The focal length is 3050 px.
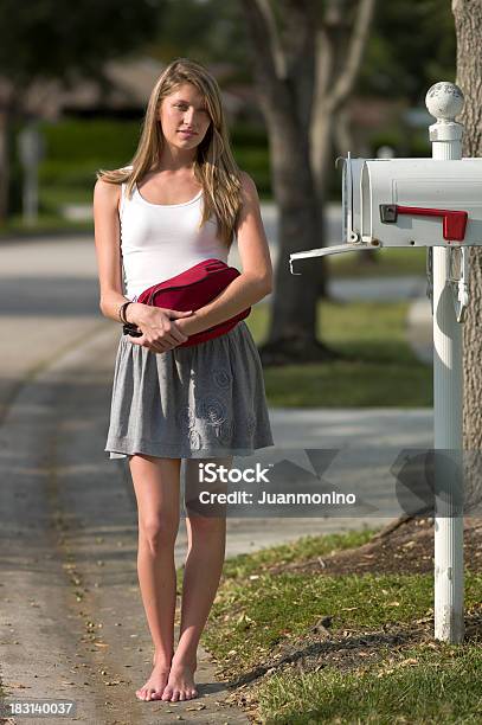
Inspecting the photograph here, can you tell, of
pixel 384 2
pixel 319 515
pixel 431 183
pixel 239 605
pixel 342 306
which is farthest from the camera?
pixel 384 2

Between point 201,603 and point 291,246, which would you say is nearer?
point 201,603

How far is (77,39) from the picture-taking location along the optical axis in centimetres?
6919

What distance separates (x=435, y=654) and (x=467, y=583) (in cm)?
138

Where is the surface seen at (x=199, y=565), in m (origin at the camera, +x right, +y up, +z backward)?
(-0.12, -0.60, -9.08)

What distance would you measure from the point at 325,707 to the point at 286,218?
57.9 ft

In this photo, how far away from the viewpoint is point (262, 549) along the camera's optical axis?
42.6 feet

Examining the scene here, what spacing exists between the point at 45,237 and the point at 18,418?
48.3 metres

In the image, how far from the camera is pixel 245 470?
34.0 ft

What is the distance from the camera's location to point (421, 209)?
8422 millimetres

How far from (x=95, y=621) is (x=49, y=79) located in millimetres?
63576

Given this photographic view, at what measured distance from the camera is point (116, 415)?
881cm

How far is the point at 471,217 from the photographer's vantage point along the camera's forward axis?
8.45 metres

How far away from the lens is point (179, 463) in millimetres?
8859

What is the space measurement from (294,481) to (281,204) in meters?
13.3

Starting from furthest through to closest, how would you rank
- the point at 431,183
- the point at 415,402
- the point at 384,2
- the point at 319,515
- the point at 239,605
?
the point at 384,2
the point at 415,402
the point at 319,515
the point at 239,605
the point at 431,183

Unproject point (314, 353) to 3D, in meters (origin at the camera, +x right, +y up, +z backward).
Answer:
(0.62, 0.07, -25.58)

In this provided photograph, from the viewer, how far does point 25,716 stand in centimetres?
872

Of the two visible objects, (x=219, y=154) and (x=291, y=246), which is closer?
(x=219, y=154)

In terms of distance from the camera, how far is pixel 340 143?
57375 millimetres

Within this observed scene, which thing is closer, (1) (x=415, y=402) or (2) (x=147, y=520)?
(2) (x=147, y=520)

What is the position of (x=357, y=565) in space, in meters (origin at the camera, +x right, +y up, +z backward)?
(0.44, -0.77, -11.61)

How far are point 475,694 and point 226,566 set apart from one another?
416cm
